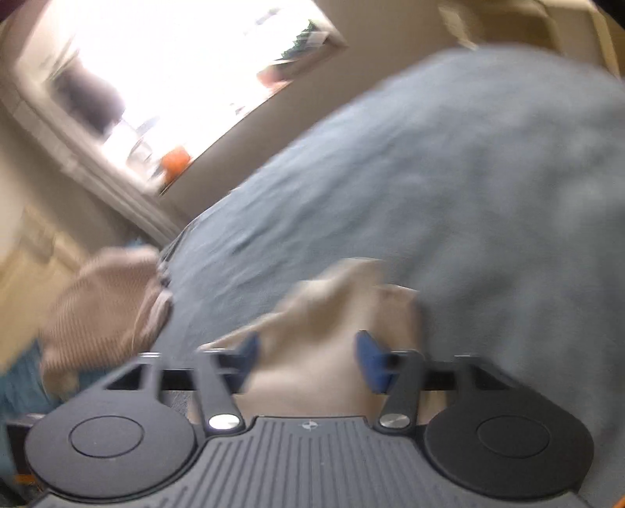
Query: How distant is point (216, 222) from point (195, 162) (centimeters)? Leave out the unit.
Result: 102.3
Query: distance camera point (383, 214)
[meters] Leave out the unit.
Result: 0.325
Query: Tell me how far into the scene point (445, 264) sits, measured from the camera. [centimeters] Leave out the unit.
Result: 23.0
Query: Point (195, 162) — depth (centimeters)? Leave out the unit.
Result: 152.8
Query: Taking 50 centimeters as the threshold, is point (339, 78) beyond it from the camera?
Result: yep
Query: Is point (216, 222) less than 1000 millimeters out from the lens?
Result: yep
